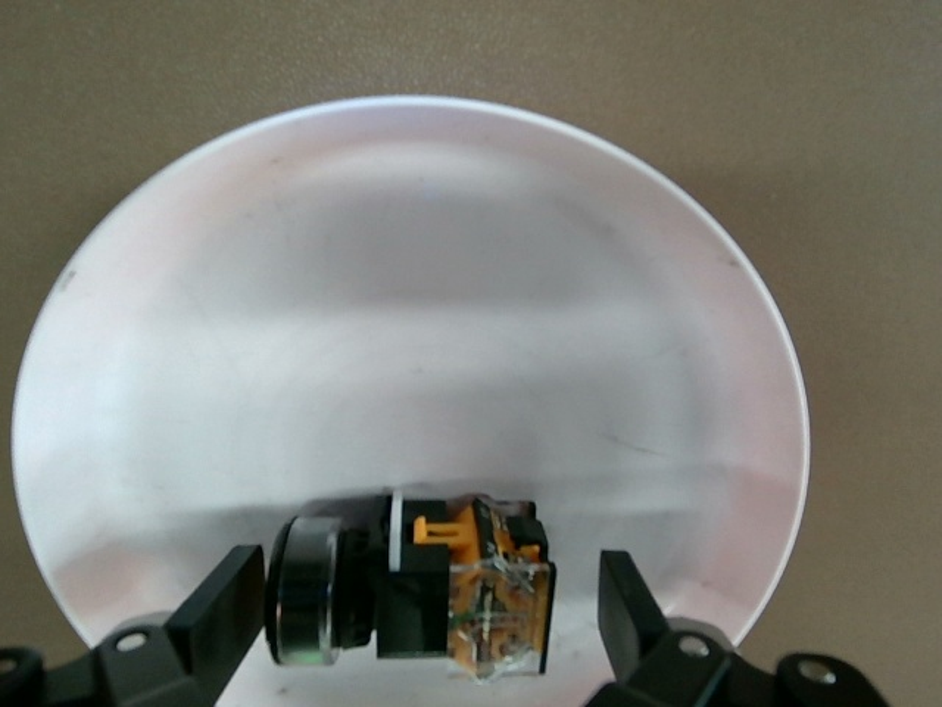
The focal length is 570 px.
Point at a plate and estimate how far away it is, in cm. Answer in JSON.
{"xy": [417, 295], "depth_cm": 13.5}
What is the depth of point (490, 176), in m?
0.12
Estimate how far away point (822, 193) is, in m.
0.13
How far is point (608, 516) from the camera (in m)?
0.16
